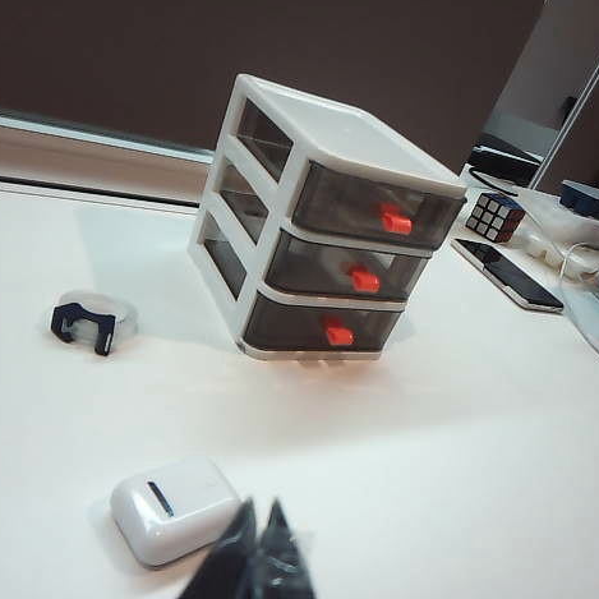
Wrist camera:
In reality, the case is 53 millimeters wide.
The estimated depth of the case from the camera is 259 millimeters.
